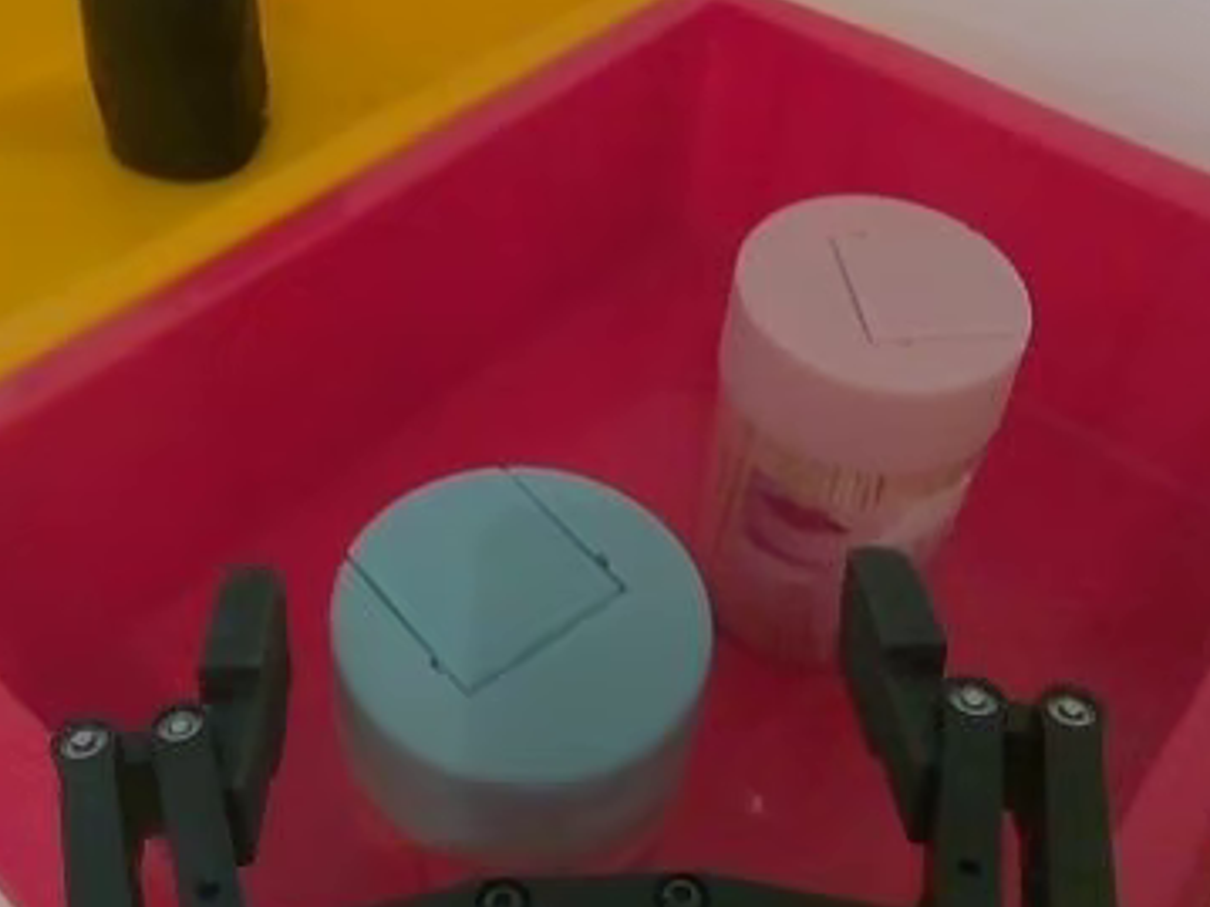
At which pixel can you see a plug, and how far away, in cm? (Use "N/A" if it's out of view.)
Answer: N/A
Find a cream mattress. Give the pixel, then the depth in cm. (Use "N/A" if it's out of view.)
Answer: N/A
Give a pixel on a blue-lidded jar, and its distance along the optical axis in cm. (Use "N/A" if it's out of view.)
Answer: (520, 642), 16.4 centimeters
